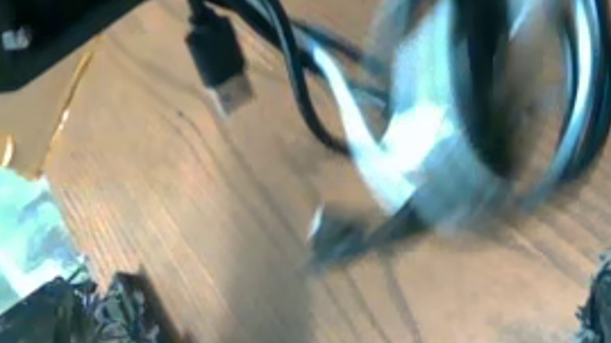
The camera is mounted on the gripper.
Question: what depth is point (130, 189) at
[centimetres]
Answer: About 69.6 centimetres from the camera.

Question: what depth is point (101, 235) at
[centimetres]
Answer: About 72.8 centimetres from the camera.

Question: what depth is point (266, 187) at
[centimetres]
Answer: About 51.4 centimetres from the camera.

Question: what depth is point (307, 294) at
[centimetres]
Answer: About 44.9 centimetres from the camera.

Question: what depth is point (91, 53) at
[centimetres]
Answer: About 90.4 centimetres from the camera.

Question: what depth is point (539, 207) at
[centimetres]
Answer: About 33.1 centimetres from the camera.

